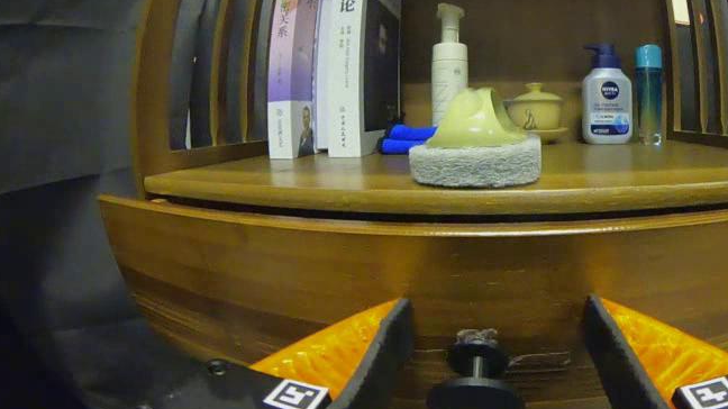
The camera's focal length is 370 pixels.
Prompt: Give me the direct distance from the white pump bottle at <448, 62> to the small lidded cup at <536, 109>. [inches]
Response: 4.7 inches

Prompt: What's the depth of the small lidded cup at <536, 109> in this frame, in inches?
Response: 14.4 inches

Prompt: depth of the yellow-green handle at <471, 135>
[inches]
Response: 7.0 inches

Prompt: Quick one: depth of point <689, 209>, in inches?
Response: 4.9 inches

Prompt: what depth is the white pump bottle at <448, 62> at
[inches]
Response: 15.0 inches

